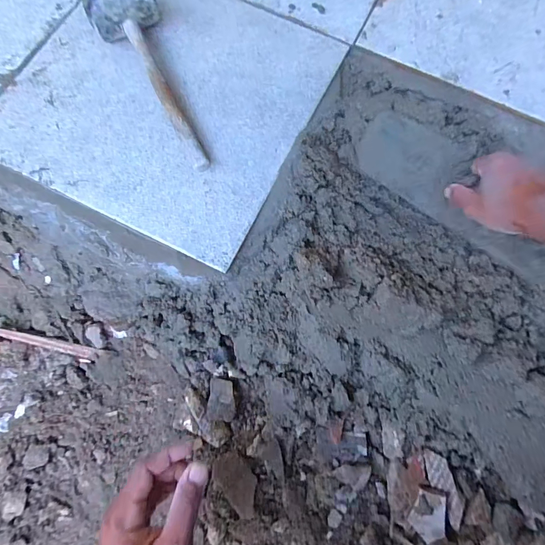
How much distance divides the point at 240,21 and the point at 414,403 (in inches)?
23.48

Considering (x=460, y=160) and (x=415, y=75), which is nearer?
(x=460, y=160)

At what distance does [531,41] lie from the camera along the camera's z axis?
0.56 metres

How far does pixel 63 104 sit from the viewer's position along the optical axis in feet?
1.70

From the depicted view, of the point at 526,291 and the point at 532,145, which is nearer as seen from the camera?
the point at 526,291

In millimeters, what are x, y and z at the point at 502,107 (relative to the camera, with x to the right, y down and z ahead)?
(336, -242, 532)

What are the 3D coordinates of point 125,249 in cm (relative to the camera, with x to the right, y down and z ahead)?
(-18.4, -2.9, 47.5)

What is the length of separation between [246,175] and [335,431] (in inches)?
13.59

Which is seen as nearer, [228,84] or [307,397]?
[307,397]

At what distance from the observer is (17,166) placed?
0.49 m

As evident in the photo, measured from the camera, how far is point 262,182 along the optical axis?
492mm

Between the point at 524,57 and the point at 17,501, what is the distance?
915 mm

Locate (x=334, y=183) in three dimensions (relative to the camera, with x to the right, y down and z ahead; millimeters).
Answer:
(82, -119, 493)

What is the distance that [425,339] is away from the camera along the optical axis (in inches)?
18.04

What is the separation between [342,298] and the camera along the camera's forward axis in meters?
0.46

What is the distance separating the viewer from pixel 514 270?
47.6cm

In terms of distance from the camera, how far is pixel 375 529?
0.47 metres

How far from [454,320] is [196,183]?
14.47 inches

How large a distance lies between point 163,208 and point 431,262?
1.144ft

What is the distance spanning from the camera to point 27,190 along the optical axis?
489mm

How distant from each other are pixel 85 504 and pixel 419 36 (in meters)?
0.79
